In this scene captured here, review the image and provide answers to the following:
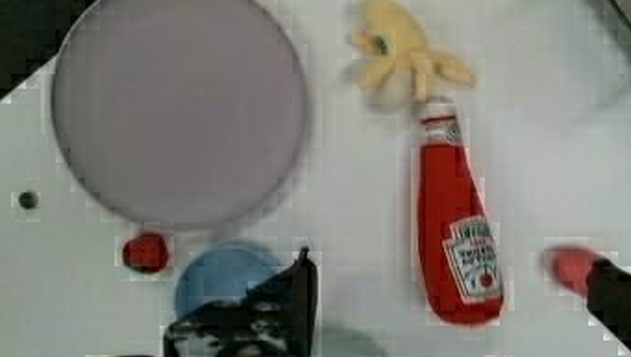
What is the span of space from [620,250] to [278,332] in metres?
0.555

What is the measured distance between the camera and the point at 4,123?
56.1cm

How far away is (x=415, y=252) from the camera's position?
1.845 ft

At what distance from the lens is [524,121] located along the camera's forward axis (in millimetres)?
565

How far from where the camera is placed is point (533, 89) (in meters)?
0.564

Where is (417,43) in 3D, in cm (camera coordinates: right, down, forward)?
(9.9, -13.1, 54.8)

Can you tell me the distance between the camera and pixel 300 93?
1.792ft

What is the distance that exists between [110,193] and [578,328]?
47.2 cm

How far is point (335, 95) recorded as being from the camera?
559 millimetres

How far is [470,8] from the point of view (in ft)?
1.841

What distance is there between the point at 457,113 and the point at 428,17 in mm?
99

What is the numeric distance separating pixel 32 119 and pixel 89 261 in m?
0.148

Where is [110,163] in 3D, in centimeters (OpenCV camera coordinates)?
(-19.1, -1.4, 54.1)

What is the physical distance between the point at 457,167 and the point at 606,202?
0.168 metres

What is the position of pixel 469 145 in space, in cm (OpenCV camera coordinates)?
(15.3, -3.3, 56.2)

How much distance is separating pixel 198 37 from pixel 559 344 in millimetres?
461

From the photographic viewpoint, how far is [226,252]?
0.554 meters

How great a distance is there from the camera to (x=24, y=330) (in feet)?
1.862
